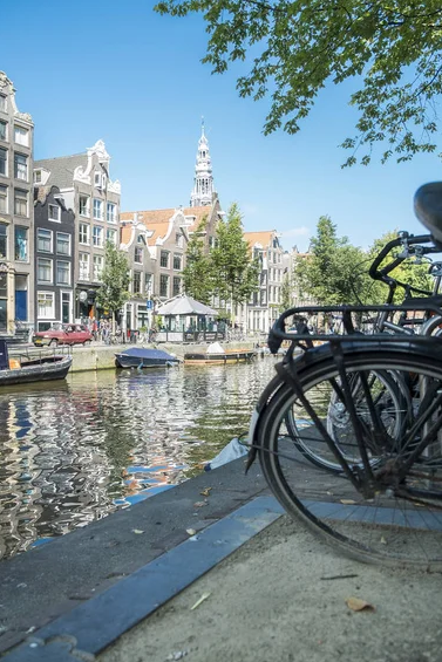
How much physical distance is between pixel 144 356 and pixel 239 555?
998 inches

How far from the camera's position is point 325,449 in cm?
283

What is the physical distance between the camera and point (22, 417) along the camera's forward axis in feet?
43.1

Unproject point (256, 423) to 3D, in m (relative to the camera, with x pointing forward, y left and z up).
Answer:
(2.08, -0.13, -0.34)

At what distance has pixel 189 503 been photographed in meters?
3.10

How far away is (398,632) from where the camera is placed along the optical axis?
5.19 feet

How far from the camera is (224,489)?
3.34 m

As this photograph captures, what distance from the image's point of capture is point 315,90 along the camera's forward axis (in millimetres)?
7368

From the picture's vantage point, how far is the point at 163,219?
163ft

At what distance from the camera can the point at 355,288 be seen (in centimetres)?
354

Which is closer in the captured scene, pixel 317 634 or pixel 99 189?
pixel 317 634

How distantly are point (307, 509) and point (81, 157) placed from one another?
135 feet

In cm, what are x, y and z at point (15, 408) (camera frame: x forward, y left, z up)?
(1459, 524, -198)

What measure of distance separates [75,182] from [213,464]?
35666 millimetres

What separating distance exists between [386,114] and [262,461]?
23.7ft

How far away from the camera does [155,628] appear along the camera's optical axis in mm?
1656

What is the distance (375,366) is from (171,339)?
35807 millimetres

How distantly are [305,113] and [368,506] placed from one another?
631 cm

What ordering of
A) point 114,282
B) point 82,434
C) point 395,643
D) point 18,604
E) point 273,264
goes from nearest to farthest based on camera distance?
1. point 395,643
2. point 18,604
3. point 82,434
4. point 114,282
5. point 273,264

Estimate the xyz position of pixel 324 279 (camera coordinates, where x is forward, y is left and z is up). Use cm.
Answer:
(4400, -796, 398)

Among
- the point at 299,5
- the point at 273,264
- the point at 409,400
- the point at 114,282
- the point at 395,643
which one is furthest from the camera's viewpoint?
the point at 273,264

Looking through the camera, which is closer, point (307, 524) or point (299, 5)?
point (307, 524)

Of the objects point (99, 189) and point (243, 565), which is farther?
point (99, 189)
